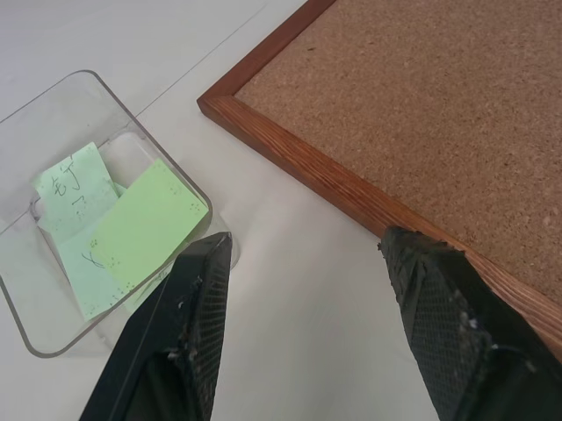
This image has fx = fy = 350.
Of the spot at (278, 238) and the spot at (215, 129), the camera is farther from the spot at (215, 129).
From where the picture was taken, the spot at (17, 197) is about 24 centimeters away.
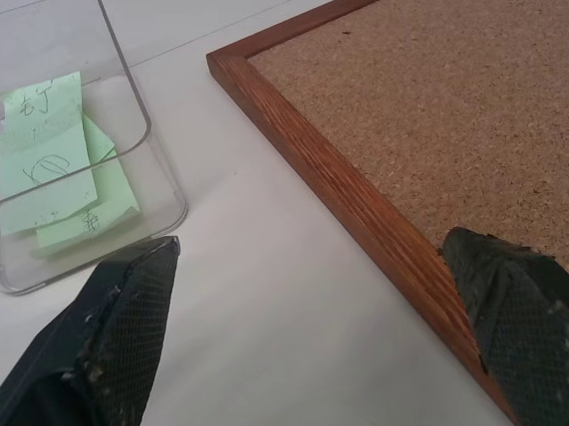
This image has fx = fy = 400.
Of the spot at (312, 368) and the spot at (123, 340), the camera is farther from the spot at (312, 368).
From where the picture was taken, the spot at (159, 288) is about 9 centimeters away.
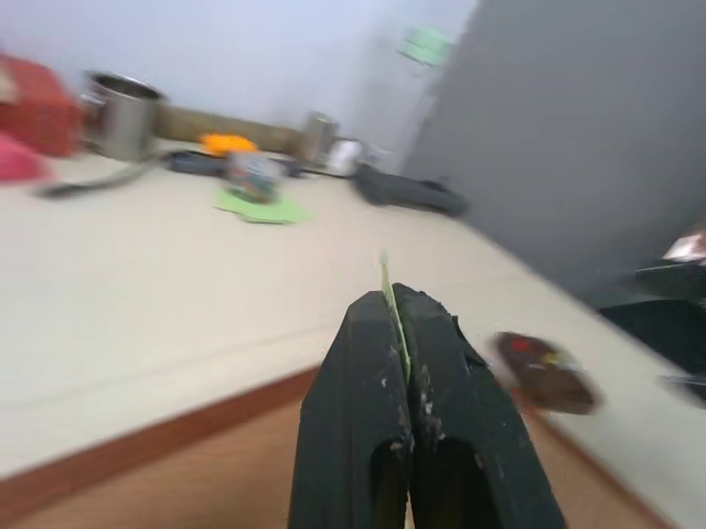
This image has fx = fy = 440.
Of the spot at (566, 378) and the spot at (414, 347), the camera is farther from the spot at (566, 378).
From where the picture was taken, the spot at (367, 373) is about 6 centimeters away.
